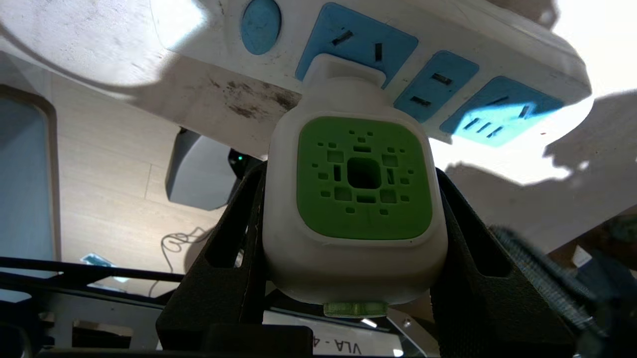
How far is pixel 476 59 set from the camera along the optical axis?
0.137 meters

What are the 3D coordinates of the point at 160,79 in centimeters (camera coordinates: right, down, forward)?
(-8.2, -5.3, 16.6)

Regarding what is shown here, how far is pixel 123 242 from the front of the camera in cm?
146.4

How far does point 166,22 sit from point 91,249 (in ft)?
5.669

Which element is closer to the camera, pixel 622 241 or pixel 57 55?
pixel 57 55

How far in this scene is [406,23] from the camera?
4.98 inches

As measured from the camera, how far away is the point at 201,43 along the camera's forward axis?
15.2 centimetres

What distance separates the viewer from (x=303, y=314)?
36.1cm

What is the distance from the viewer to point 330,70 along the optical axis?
0.136 metres

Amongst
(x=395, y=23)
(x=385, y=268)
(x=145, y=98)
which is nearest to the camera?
(x=385, y=268)

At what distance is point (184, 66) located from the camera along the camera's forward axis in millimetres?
161

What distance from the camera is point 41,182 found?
1.111 m

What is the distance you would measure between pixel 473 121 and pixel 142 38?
0.167 metres

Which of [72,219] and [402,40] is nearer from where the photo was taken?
[402,40]

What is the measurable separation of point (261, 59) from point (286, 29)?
0.84 inches

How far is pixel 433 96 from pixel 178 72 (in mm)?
127

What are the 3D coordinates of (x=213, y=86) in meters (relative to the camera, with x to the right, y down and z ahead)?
(-0.056, -0.050, 0.169)
